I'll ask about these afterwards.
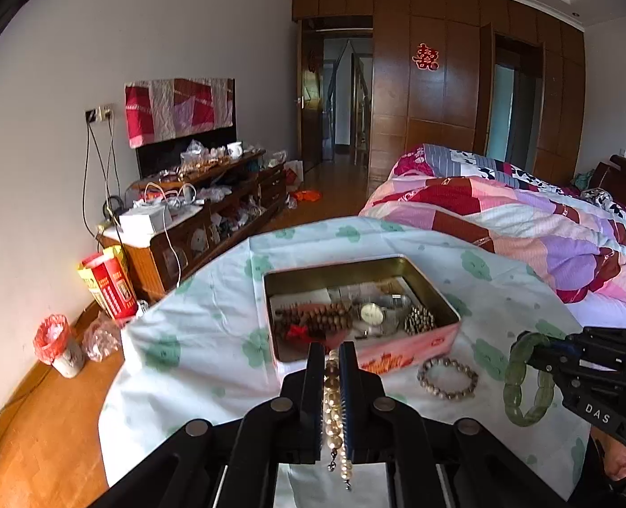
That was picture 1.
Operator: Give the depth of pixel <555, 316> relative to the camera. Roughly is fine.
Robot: The range from the camera to pixel <555, 316> is 28cm.
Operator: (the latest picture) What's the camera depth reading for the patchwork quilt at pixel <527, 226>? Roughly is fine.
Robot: The image puts the patchwork quilt at pixel <527, 226> at a depth of 63cm.
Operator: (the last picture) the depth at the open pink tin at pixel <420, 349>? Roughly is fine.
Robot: The depth of the open pink tin at pixel <420, 349> is 25cm.
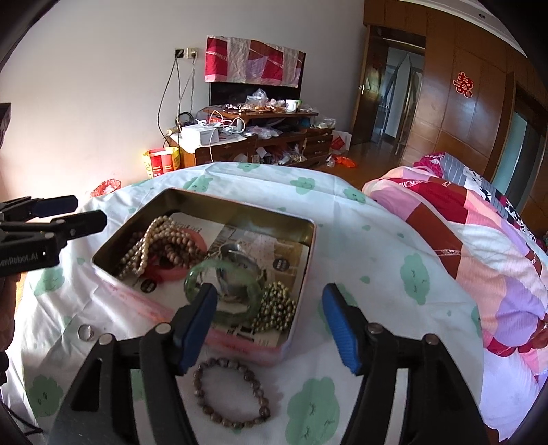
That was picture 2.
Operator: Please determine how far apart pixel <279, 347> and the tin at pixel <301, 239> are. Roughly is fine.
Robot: The actual distance between pixel <279, 347> and the tin at pixel <301, 239> is close to 15cm.
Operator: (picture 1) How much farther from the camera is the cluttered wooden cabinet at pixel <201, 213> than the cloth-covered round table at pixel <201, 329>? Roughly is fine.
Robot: The depth gap between the cloth-covered round table at pixel <201, 329> and the farther cluttered wooden cabinet at pixel <201, 213> is 100cm.
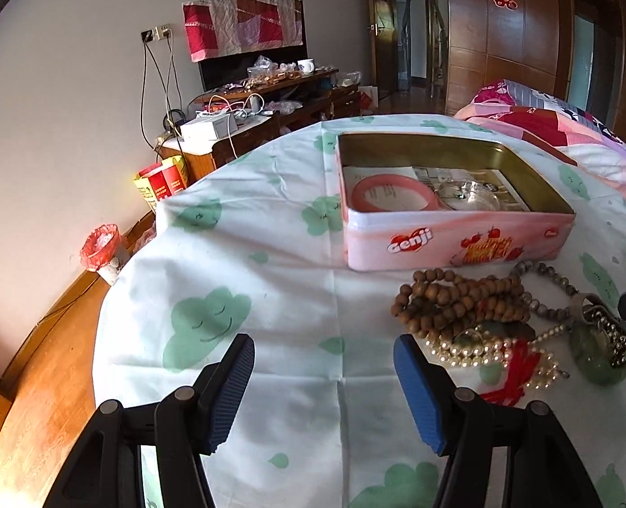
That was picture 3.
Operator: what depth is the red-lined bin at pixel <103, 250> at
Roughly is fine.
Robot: The z-distance from the camera to the red-lined bin at pixel <103, 250> is 91cm.
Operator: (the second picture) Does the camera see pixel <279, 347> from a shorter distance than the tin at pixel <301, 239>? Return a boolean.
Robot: true
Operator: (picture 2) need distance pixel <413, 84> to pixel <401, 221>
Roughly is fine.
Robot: A straight line from pixel <413, 84> to pixel <401, 221> would be 442cm long.
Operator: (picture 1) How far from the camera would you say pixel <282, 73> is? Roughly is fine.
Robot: The z-distance from the camera to pixel <282, 73> is 250cm.
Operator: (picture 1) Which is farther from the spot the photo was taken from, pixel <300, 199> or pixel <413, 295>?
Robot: Measured from the camera, the farther of pixel <300, 199> and pixel <413, 295> is pixel <300, 199>.
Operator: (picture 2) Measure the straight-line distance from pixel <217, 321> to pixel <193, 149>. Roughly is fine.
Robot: Measured in 3D, the distance from pixel <217, 321> to pixel <193, 149> is 111cm.
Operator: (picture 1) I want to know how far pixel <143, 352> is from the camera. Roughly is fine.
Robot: The camera depth at pixel <143, 352> is 25cm.
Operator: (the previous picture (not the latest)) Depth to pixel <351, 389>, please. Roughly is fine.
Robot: The depth of pixel <351, 389> is 13cm.
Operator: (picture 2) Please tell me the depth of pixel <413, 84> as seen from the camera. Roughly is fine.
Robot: Seen from the camera, pixel <413, 84> lies at a depth of 251cm.
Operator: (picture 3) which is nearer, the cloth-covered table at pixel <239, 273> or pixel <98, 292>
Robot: In the depth comparison of the cloth-covered table at pixel <239, 273> and pixel <98, 292>, the closer one is the cloth-covered table at pixel <239, 273>.
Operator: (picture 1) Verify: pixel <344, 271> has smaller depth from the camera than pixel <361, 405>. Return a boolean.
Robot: false
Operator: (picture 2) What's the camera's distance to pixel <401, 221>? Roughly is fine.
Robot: The camera's distance to pixel <401, 221> comes out to 30cm.
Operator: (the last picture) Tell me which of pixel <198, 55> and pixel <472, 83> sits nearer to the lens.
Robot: When pixel <198, 55> and pixel <472, 83> are compared by distance to the camera, the closer is pixel <198, 55>.
